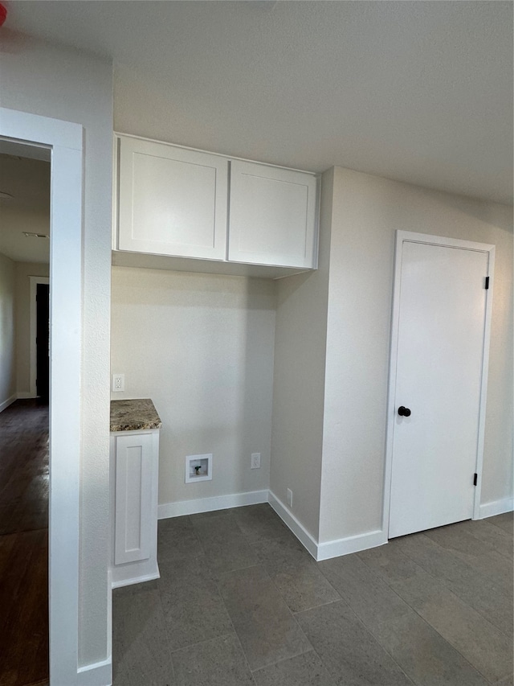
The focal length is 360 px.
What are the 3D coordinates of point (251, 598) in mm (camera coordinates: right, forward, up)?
(-28, 1917, -1352)

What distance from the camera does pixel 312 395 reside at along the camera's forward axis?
7.68ft

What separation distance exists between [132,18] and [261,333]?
198 cm

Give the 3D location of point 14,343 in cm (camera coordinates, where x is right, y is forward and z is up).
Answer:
(-143, 213, 0)

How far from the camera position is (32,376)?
2064 mm

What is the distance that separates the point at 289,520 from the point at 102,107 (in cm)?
260

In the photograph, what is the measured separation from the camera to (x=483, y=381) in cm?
272

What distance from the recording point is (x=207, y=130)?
1806 millimetres

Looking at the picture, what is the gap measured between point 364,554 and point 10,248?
9.13ft

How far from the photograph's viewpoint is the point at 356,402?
2305 mm

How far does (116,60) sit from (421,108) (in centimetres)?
125

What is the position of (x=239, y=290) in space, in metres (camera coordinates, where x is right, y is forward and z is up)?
(-0.13, 2.74, 0.39)

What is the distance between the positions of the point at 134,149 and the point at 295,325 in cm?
143

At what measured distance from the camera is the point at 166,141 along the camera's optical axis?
1915 millimetres

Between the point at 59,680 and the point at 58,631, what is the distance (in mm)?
201

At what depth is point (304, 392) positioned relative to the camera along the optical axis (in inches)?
95.5

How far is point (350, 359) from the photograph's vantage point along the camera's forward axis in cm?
226

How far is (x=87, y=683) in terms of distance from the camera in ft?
4.61

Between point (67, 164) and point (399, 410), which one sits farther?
point (399, 410)

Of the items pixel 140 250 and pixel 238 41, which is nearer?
pixel 238 41

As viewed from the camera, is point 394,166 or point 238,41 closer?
point 238,41

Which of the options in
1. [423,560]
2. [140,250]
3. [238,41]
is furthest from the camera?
[423,560]

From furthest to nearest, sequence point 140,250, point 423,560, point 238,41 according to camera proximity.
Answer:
point 423,560
point 140,250
point 238,41
